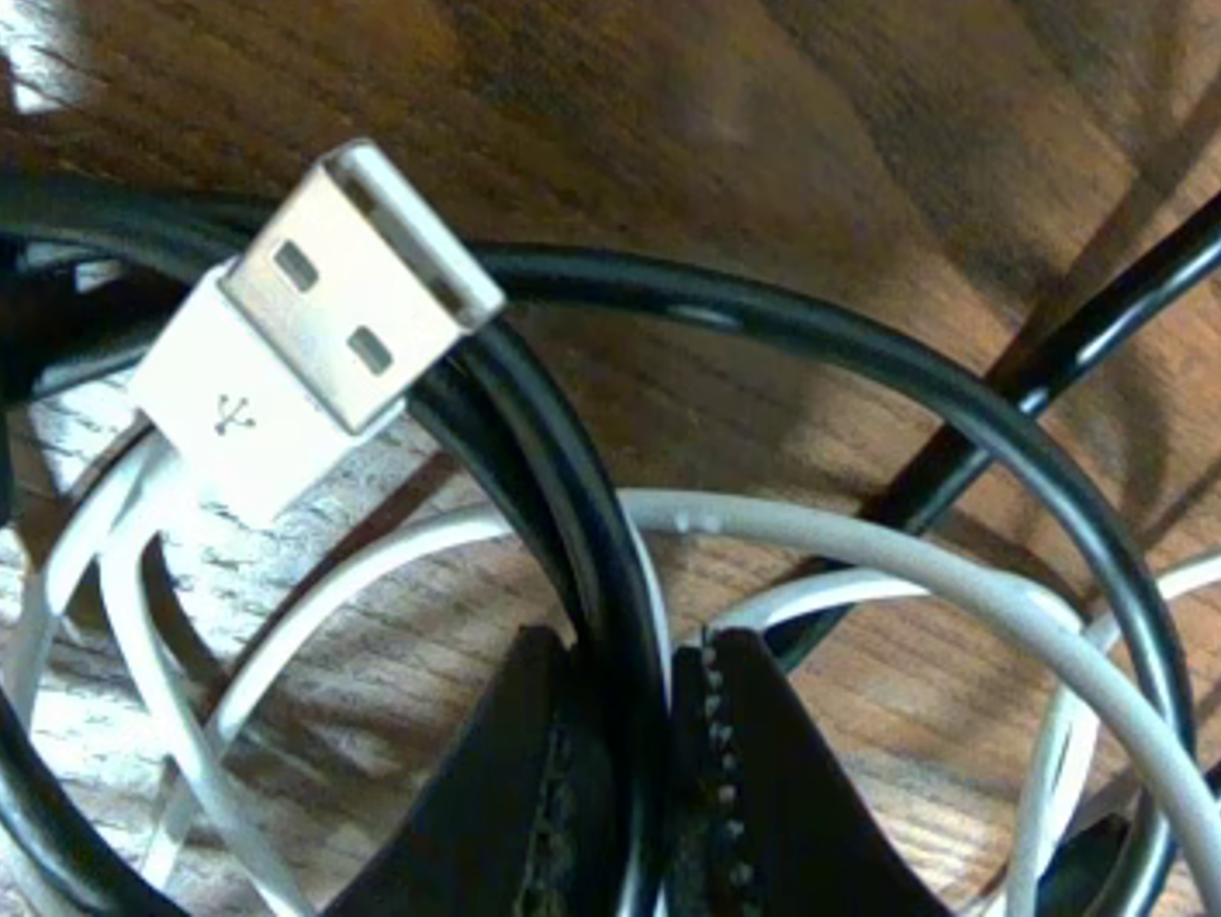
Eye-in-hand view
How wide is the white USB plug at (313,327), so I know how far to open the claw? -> 1.3 centimetres
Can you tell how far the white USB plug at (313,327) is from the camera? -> 6.8 centimetres
